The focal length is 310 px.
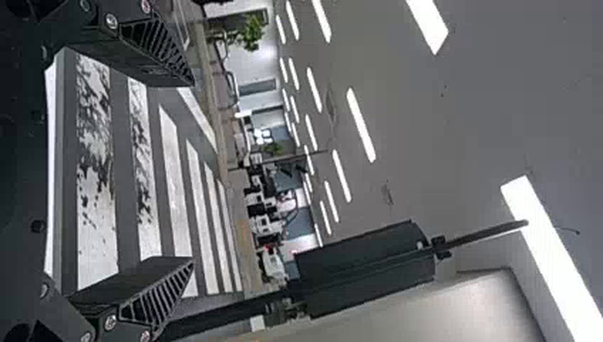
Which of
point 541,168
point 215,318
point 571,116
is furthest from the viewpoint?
point 541,168

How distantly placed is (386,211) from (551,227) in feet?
9.816

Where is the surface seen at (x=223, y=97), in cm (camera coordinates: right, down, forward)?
(-231.9, -202.7, 869.2)

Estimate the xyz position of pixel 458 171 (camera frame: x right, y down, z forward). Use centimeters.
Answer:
(134.5, 1.9, 271.6)

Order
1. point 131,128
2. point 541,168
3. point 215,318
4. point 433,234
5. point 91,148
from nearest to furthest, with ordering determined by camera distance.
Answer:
point 215,318 < point 541,168 < point 91,148 < point 131,128 < point 433,234

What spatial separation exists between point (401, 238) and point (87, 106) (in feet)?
7.463

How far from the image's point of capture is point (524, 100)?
6.190ft

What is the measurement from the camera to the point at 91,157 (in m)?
2.071

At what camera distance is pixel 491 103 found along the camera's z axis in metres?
2.166

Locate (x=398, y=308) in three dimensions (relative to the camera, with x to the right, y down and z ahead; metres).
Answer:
(0.653, 0.979, 2.165)

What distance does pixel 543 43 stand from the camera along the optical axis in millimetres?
1690

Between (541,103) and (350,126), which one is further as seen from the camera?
(350,126)

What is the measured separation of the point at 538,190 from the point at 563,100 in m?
0.576

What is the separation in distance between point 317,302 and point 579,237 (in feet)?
4.937

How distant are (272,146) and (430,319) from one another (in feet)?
25.820

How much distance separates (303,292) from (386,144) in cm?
309.7

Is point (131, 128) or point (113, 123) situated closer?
point (113, 123)

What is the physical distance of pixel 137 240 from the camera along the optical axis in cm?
242.4

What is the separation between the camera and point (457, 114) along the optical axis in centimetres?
256.6

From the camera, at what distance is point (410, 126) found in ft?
11.298

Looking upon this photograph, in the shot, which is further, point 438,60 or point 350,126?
point 350,126

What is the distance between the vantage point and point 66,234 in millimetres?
1663

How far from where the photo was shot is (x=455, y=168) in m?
2.758
